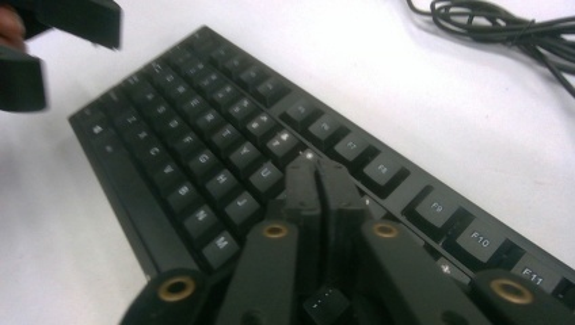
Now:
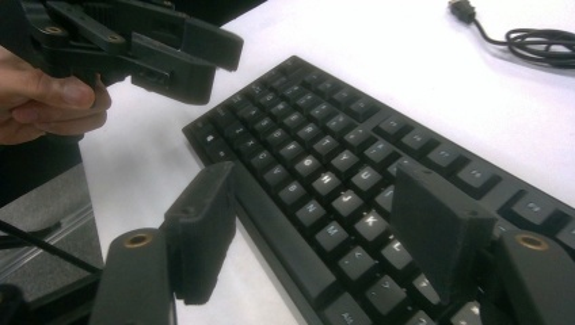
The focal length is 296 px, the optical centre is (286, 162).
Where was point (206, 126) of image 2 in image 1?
[95, 114]
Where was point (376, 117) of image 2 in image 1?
[284, 100]
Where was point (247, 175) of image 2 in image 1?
[135, 175]
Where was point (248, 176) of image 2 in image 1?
[136, 177]
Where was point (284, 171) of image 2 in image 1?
[176, 169]
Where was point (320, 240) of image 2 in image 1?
[208, 255]
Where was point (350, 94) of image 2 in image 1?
[259, 73]
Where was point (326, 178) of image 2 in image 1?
[221, 177]
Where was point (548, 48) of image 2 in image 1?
[471, 20]
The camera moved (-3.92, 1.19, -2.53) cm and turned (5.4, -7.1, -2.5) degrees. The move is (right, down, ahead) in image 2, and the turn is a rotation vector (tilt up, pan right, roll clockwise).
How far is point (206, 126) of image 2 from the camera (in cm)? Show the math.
In image 1: (95, 114)
Lens distortion: small
Corrected for the turn = (95, 114) rotated by (-5.4, 7.1, 2.5) degrees = (147, 138)
Parallax in x = 147 - 206 = -59 px
Pixels from centre = 147 - 286 = -139 px
Depth = (focal length × move right - pixels from centre × move ahead) / parallax = (296 × (-3.92) - (-139) × (-2.53)) / (-59) = (-1160.32 - 351.67) / (-59) = -1511.99 / (-59) = 25.6 cm
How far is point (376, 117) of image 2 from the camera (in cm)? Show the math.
In image 1: (284, 100)
Lens distortion: small
Corrected for the turn = (284, 100) rotated by (-5.4, 7.1, 2.5) degrees = (323, 129)
Parallax in x = 323 - 376 = -53 px
Pixels from centre = 323 - 286 = 37 px
Depth = (focal length × move right - pixels from centre × move ahead) / parallax = (296 × (-3.92) - 37 × (-2.53)) / (-53) = (-1160.32 - (-93.61)) / (-53) = -1066.71 / (-53) = 20.1 cm
